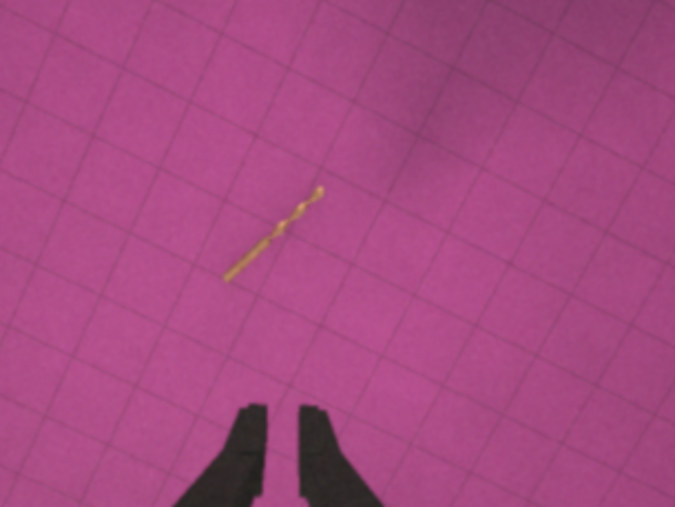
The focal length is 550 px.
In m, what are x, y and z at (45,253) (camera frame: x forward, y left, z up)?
(0.241, 0.133, 0.000)

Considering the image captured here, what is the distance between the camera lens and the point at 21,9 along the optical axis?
22.9cm

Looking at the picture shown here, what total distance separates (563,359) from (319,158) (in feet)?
0.483

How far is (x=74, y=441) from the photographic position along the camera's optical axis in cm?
25.2

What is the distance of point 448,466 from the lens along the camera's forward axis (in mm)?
266

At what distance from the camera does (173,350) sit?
25.0 centimetres

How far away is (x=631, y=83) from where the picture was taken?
0.252 metres

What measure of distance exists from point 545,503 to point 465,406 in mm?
64

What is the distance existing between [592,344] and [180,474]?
20.4 cm

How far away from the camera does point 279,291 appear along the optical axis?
0.822 ft

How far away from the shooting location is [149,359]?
9.84 inches

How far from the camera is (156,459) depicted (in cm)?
25.5

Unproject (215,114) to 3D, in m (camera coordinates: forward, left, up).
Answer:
(0.240, 0.054, 0.061)

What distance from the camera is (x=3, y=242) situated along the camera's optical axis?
0.239 meters

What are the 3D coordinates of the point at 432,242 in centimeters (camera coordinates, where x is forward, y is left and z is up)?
(25.3, -4.3, 0.5)
